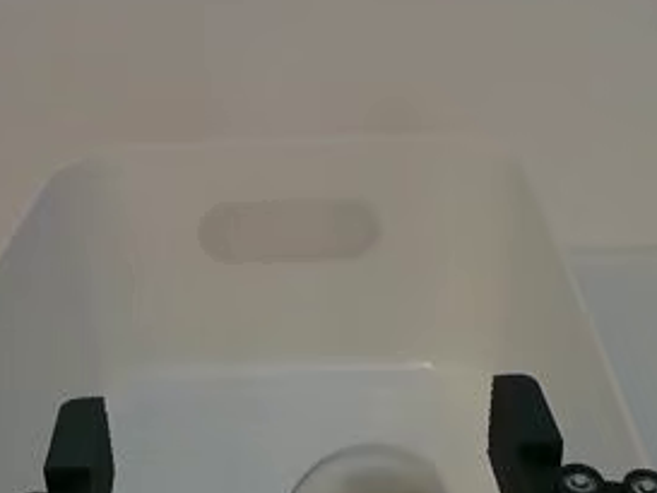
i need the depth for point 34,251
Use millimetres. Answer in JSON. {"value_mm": 362}
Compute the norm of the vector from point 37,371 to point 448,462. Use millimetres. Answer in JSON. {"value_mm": 163}
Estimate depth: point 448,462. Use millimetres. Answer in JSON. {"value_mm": 388}
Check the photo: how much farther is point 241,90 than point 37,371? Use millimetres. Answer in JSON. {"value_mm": 117}
